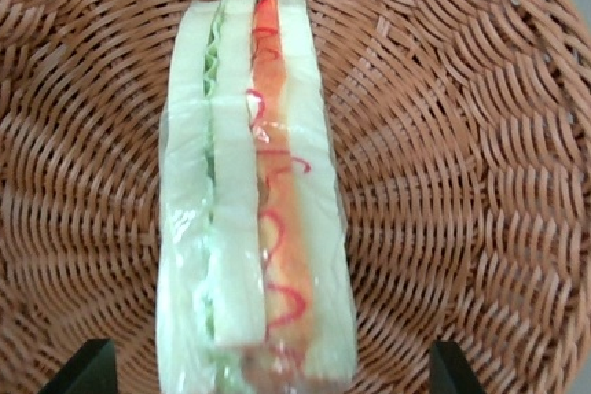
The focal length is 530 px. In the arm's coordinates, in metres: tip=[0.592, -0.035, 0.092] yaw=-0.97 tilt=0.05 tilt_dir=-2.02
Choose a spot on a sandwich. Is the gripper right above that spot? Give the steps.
Sandwich: at (257, 240)
Spot straight below the gripper: (277, 349)
Gap right in the picture ≈ -0.003 m
Gap up in the picture ≈ 0.041 m
Picture right, in the arm's axes = (cos(yaw), sin(yaw)) = (cos(-0.97), sin(-0.97)) = (0.565, -0.825)
Picture up, in the arm's axes = (-sin(yaw), cos(yaw)) = (0.825, 0.565)
Move = gap right × picture right + gap up × picture up = -0.003 × (0.565, -0.825) + 0.041 × (0.825, 0.565) = (0.032, 0.026) m
Goal = tip + move = (0.592, -0.035) + (0.032, 0.026) = (0.624, -0.009) m
Length of the move = √(0.032² + 0.026²) = 0.041 m
Lined up (within 0.02 m)? 0.041 ≥ 0.02, so no
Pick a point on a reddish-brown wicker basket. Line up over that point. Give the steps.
Reddish-brown wicker basket: at (477, 117)
Spot straight below the gripper: (277, 349)
Gap right in the picture ≈ 0.085 m
Gap up in the picture ≈ 0.063 m
Picture right, in the arm's axes = (cos(yaw), sin(yaw)) = (cos(-0.97), sin(-0.97)) = (0.565, -0.825)
Picture up, in the arm's axes = (-sin(yaw), cos(yaw)) = (0.825, 0.565)
Move = gap right × picture right + gap up × picture up = 0.085 × (0.565, -0.825) + 0.063 × (0.825, 0.565) = (0.100, -0.035) m
Goal = tip + move = (0.592, -0.035) + (0.100, -0.035) = (0.692, -0.070) m
Length of the move = √(0.100² + (-0.035)²) = 0.106 m
Already lined up (within 0.02 m)? 0.106 ≥ 0.02, so no
